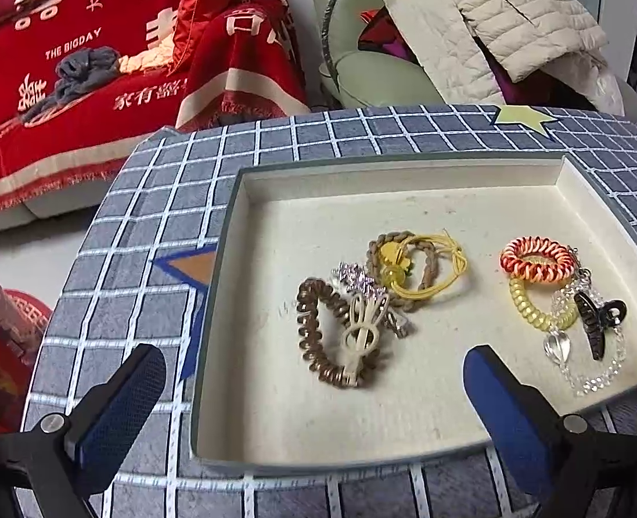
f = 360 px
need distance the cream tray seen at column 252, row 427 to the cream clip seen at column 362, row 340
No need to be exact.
Roughly 7 cm.
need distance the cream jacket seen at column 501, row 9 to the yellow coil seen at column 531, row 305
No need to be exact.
Roughly 63 cm.
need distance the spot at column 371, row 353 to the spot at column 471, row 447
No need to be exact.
Roughly 8 cm.
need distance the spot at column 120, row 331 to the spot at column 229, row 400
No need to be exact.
Roughly 10 cm.
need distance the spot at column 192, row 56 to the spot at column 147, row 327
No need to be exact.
Roughly 94 cm.
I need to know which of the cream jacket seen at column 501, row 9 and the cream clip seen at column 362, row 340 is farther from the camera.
It's the cream jacket.
